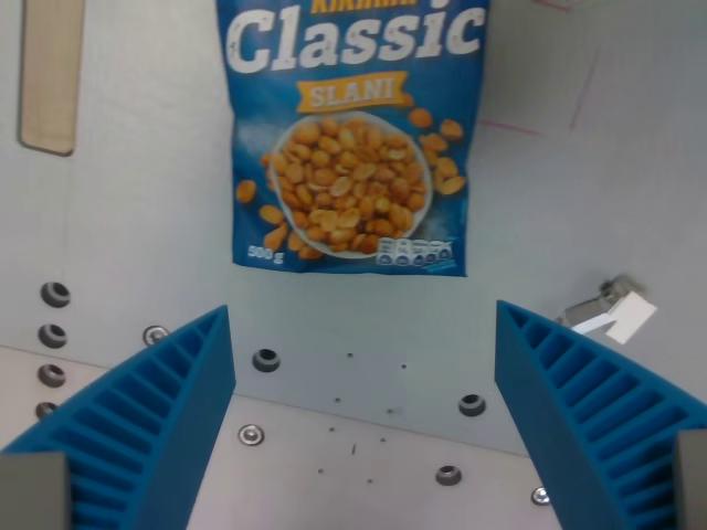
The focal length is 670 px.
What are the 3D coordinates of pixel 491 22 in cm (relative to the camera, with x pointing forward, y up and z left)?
(35.3, 13.1, -7.0)

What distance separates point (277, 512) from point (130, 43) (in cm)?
33.2

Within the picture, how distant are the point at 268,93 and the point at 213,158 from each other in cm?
6.3

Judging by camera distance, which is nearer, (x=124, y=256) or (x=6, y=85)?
(x=6, y=85)

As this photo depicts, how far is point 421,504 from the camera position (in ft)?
1.60

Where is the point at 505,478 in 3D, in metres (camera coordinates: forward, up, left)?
(0.479, -0.147, -0.106)

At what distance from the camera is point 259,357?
0.44m

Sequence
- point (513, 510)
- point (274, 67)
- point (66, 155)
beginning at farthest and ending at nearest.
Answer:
point (513, 510), point (66, 155), point (274, 67)

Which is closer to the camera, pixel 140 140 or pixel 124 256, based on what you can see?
pixel 140 140

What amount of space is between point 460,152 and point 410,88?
0.04 metres

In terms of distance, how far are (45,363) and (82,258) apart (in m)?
0.09

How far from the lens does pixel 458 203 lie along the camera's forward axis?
36.2 centimetres

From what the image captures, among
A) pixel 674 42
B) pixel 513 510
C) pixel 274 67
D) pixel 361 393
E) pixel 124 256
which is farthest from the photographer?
pixel 513 510

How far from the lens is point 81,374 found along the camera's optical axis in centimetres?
44.8

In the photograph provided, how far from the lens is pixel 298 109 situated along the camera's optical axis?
1.120ft

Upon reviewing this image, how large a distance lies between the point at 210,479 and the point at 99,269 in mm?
171

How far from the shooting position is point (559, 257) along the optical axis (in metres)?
0.41

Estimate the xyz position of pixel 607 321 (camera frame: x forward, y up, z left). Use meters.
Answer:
(0.403, -0.030, -0.150)

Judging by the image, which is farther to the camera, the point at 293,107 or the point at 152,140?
the point at 152,140

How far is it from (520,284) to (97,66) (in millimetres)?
274

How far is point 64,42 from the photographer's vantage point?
35.9 centimetres

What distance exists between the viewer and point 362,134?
34.1 centimetres

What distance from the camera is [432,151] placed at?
34.2cm
